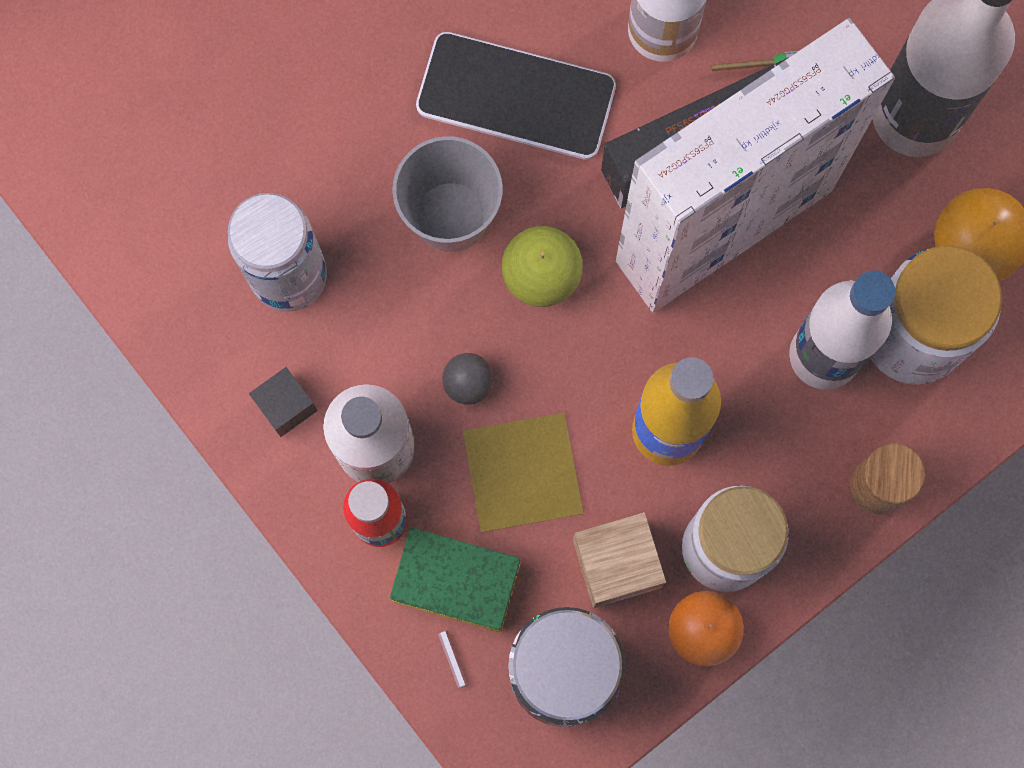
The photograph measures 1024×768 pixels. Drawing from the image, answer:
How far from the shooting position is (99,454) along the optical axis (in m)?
2.36

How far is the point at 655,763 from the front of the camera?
2287mm

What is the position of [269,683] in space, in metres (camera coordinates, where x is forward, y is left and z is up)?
(2.306, 0.286, -0.354)

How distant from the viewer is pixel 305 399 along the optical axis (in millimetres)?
1590

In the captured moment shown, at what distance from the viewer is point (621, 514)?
1.61 metres

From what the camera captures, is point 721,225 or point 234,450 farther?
point 234,450

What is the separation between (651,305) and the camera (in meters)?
1.62

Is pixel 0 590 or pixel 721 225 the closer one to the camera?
pixel 721 225

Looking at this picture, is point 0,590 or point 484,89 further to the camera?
point 0,590

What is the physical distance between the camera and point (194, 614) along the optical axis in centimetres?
232.1

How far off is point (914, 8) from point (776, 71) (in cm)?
36.7

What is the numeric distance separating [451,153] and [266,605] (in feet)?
2.90

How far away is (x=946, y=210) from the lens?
5.264ft

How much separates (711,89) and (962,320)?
12.76 inches

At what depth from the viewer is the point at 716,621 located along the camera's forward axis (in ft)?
5.05

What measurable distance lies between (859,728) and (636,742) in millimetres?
790

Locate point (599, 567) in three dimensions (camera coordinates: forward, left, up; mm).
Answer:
(1543, -69, -145)
